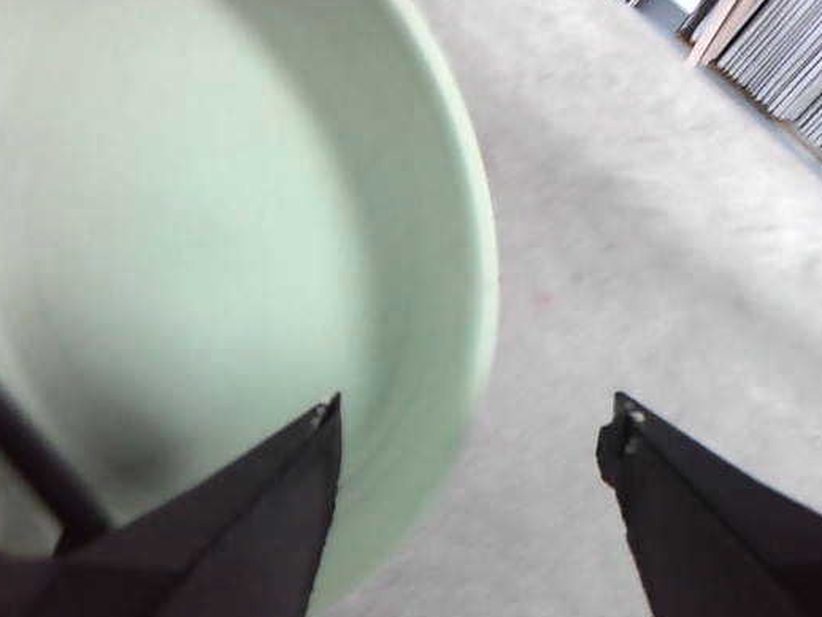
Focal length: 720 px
the green plate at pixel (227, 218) target offset from the jaw tips - 7.3 centimetres to the left, 1.3 centimetres up, 8.8 centimetres forward.
